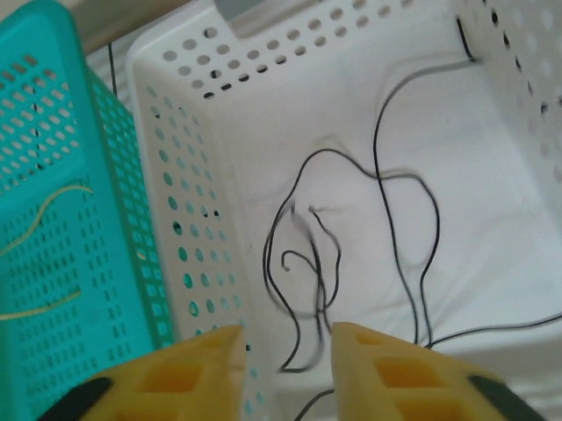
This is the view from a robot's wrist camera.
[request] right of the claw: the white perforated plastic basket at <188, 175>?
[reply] No.
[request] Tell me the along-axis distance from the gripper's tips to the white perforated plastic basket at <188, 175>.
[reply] About 5.3 in.
